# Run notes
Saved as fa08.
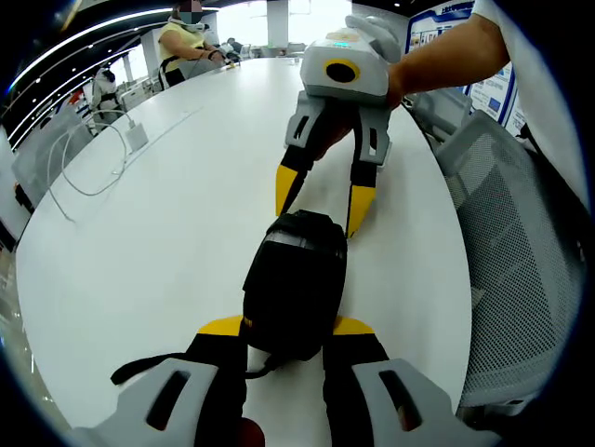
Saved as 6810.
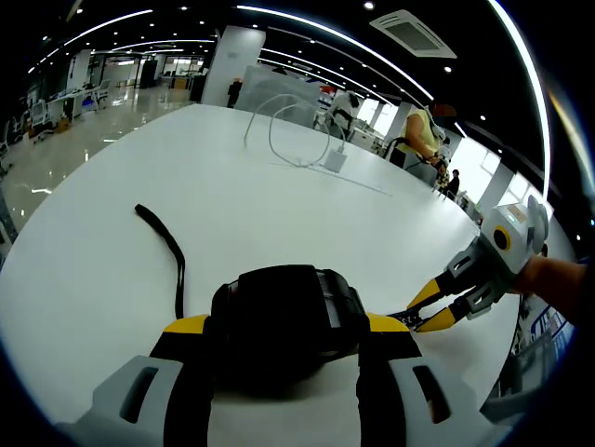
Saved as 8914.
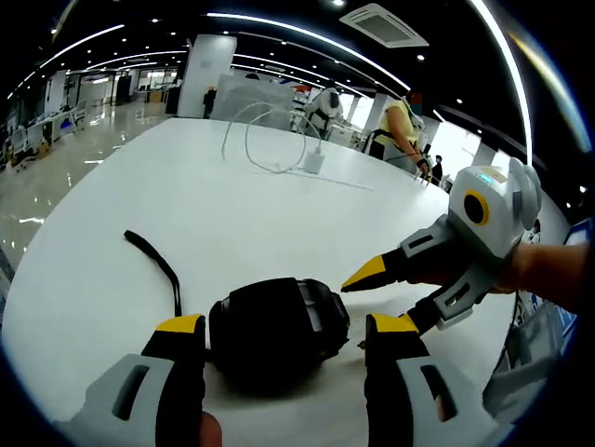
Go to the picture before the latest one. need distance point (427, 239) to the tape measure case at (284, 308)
0.49 m
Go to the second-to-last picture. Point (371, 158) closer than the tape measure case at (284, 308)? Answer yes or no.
no
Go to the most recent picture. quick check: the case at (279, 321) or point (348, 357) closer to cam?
the case at (279, 321)
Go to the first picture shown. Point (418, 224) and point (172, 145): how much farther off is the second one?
0.11 m
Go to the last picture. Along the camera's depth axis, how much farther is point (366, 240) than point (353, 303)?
0.12 m
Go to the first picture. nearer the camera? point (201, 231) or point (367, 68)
point (367, 68)
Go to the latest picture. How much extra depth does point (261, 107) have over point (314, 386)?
0.86 m
